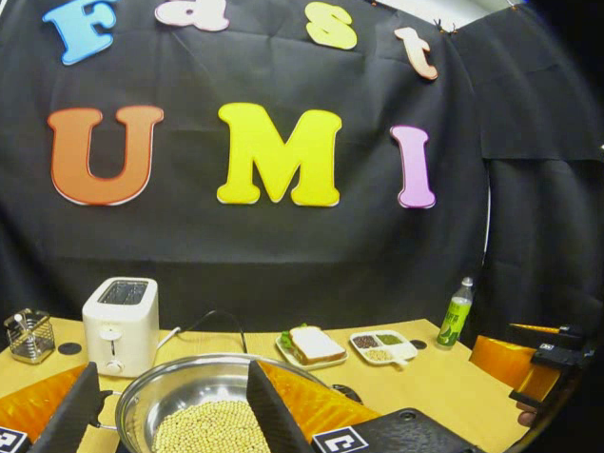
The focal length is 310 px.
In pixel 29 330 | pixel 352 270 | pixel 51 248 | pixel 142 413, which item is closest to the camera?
pixel 142 413

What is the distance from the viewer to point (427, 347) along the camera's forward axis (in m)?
0.657

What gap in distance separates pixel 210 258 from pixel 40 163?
0.547 metres

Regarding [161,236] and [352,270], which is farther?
[352,270]

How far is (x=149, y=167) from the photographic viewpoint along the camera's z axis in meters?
0.673

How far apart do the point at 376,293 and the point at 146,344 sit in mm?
685

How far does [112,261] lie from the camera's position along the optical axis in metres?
0.648

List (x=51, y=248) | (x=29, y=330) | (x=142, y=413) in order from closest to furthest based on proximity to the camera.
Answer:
1. (x=142, y=413)
2. (x=29, y=330)
3. (x=51, y=248)

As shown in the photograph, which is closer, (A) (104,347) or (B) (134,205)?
(A) (104,347)

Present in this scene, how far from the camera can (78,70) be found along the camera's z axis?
56.7 centimetres

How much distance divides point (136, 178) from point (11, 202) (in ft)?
1.214

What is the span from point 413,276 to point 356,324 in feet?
0.825

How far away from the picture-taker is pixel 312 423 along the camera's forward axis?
0.296ft

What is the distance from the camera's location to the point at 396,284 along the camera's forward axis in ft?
3.041

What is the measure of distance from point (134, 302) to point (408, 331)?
2.269ft

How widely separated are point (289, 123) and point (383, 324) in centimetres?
74.5

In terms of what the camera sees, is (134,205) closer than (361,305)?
Yes

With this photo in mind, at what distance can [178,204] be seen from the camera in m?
0.706

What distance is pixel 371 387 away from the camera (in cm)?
48.9

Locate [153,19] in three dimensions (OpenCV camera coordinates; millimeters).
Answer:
(-352, -720, 634)

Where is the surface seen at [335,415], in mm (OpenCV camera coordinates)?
(21, 79, 96)

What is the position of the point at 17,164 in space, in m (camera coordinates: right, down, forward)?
(-0.717, -0.207, 0.519)

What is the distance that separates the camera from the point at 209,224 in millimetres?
739
